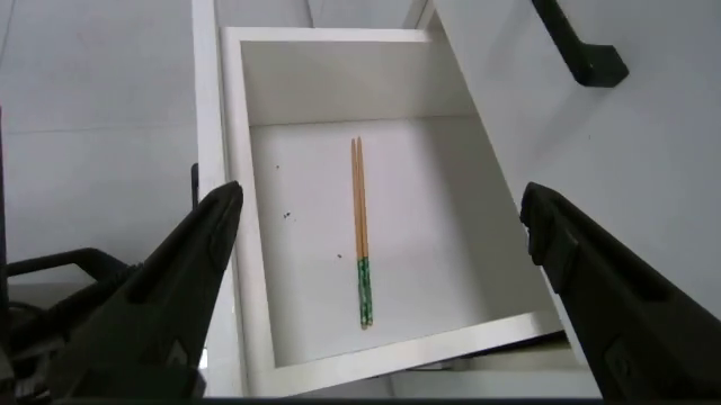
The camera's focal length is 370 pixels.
* **deeper of pixel <357, 370> and pixel <46, 101>:** pixel <46, 101>
* **depth of pixel <339, 261>:** 41 centimetres
* **pixel <202, 109> depth estimate:** 27 centimetres
* **pixel <367, 329> camera range:** 39 centimetres
* **pixel <406, 89> distance from viewpoint:** 46 centimetres
